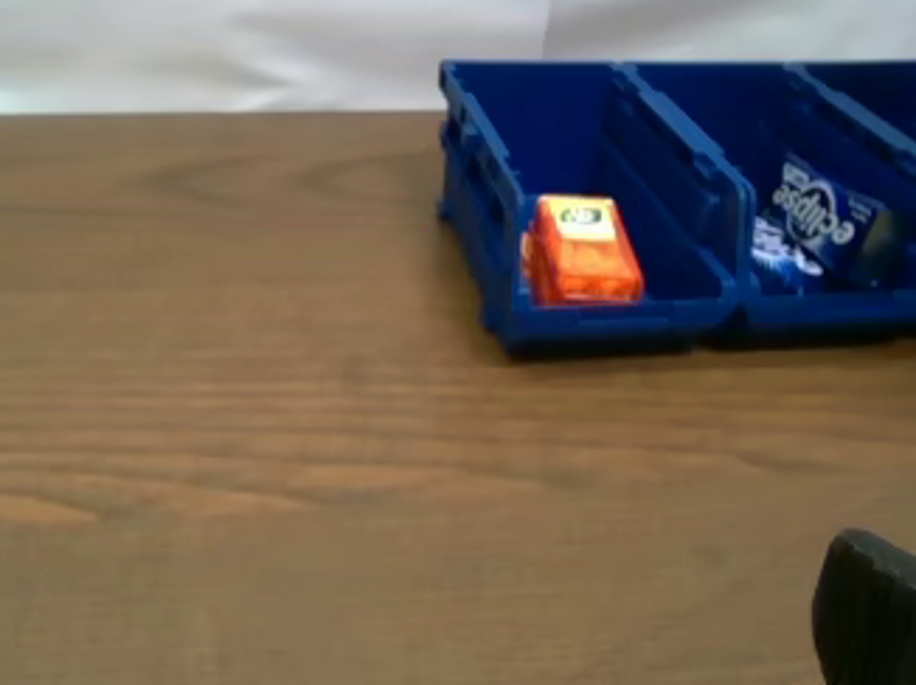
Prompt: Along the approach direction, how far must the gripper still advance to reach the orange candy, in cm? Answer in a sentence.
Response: I'd say 28.1cm.

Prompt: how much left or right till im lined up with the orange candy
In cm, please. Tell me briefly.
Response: 7.7cm to the right or so.

